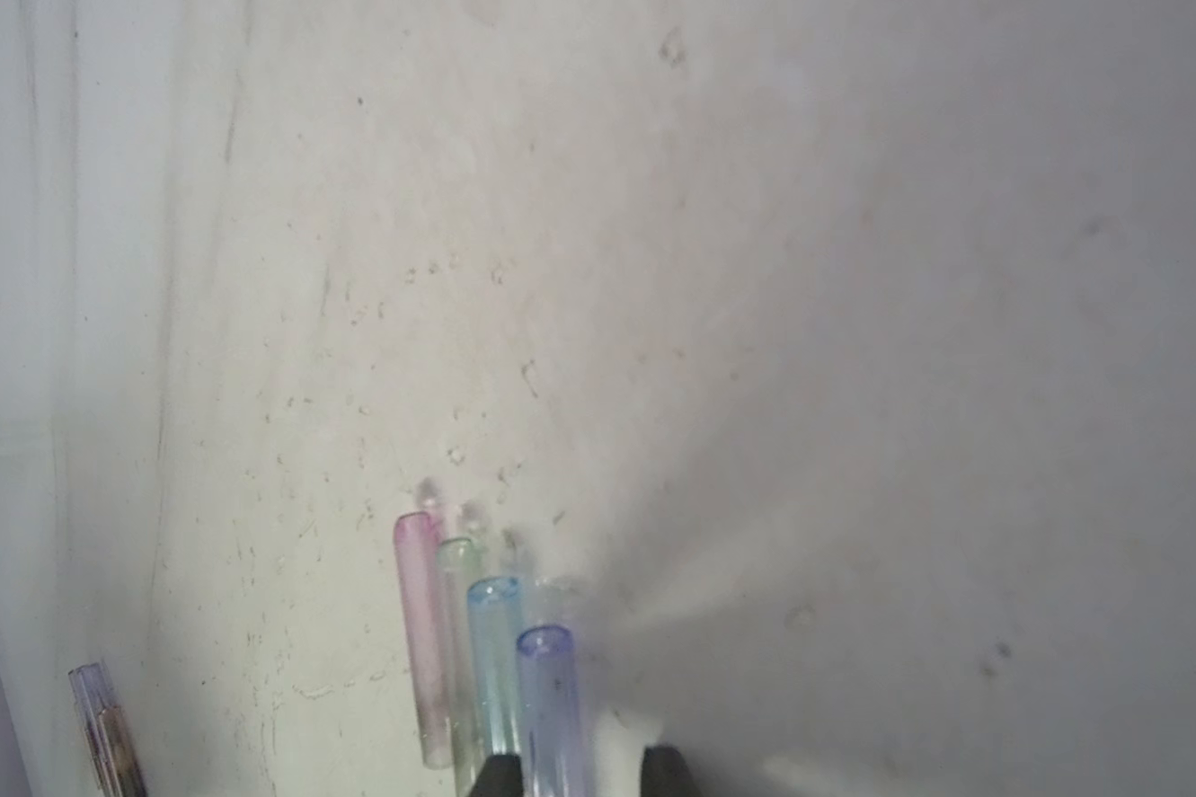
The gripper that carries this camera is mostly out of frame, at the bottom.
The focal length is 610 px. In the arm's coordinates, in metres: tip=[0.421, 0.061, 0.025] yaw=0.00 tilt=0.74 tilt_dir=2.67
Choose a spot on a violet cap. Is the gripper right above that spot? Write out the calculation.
Violet cap: pixel (557, 736)
Going straight down, the gripper lands at: (615, 752)
Offset right in the image ≈ -0.009 m
Offset up in the image ≈ 0.001 m
Image right, in the arm's axes = (cos(yaw), sin(yaw)) = (cos(0.00), sin(0.00)) = (1.000, 0.000)
Image up, in the arm's axes = (-sin(yaw), cos(yaw)) = (0.000, 1.000)
Move = offset right × image right + offset up × image up = -0.009 × (1.000, 0.000) + 0.001 × (0.000, 1.000) = (-0.009, 0.001) m
New position = tip + move = (0.421, 0.061) + (-0.009, 0.001) = (0.412, 0.062) m
Length of the move = √((-0.009)² + 0.001²) = 0.009 m
Lined up (within 0.02 m)? 0.009 < 0.02, so yes
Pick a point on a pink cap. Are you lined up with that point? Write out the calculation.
Pink cap: pixel (424, 642)
Going straight down, the gripper lands at: (615, 752)
Offset right in the image ≈ -0.041 m
Offset up in the image ≈ 0.009 m
Image right, in the arm's axes = (cos(yaw), sin(yaw)) = (cos(0.00), sin(0.00)) = (1.000, 0.000)
Image up, in the arm's axes = (-sin(yaw), cos(yaw)) = (0.000, 1.000)
Move = offset right × image right + offset up × image up = -0.041 × (1.000, 0.000) + 0.009 × (0.000, 1.000) = (-0.041, 0.009) m
New position = tip + move = (0.421, 0.061) + (-0.041, 0.009) = (0.380, 0.070) m
Length of the move = √((-0.041)² + 0.009²) = 0.042 m
Lined up (within 0.02 m)? 0.042 ≥ 0.02, so no
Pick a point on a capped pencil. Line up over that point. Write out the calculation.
Capped pencil: pixel (110, 736)
Going straight down, the gripper lands at: (615, 752)
Offset right in the image ≈ -0.313 m
Offset up in the image ≈ -0.125 m (as if seen from straight overhead; perspective puts the point's pixel above the landing spot)
Image right, in the arm's axes = (cos(yaw), sin(yaw)) = (cos(0.00), sin(0.00)) = (1.000, 0.000)
Image up, in the arm's axes = (-sin(yaw), cos(yaw)) = (0.000, 1.000)
Move = offset right × image right + offset up × image up = -0.313 × (1.000, 0.000) + (-0.125) × (0.000, 1.000) = (-0.313, -0.125) m
New position = tip + move = (0.421, 0.061) + (-0.313, -0.125) = (0.108, -0.064) m
Length of the move = √((-0.313)² + (-0.125)²) = 0.337 m
Lined up already (within 0.02 m)? 0.337 ≥ 0.02, so no
